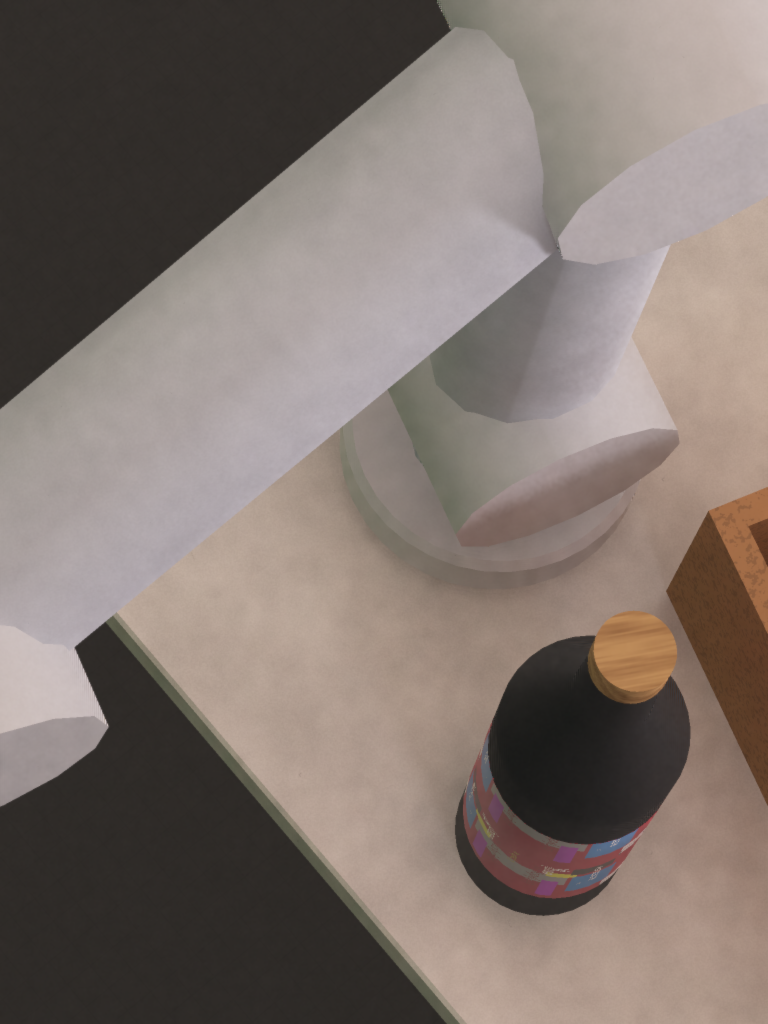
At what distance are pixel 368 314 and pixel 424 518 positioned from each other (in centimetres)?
37.5

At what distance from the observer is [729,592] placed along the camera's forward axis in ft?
4.612

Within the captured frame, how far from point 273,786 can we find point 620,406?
0.783 feet

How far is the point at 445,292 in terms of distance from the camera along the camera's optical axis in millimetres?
1106

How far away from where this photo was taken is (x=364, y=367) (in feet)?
3.650

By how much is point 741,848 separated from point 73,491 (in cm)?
47.0

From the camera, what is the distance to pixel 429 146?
1.092 meters

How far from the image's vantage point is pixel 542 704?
49.48 inches

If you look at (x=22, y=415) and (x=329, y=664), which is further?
(x=329, y=664)

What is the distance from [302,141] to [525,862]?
1.298m

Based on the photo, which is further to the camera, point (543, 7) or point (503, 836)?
point (503, 836)

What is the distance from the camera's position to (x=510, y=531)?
143.6 centimetres

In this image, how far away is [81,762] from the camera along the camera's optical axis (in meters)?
2.419

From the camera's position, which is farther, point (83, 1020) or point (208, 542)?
point (83, 1020)

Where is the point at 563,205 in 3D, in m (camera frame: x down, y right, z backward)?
(-0.101, 0.059, -1.085)

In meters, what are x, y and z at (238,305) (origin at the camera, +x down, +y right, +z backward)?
(-0.069, -0.049, -1.104)

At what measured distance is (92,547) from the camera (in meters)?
1.118
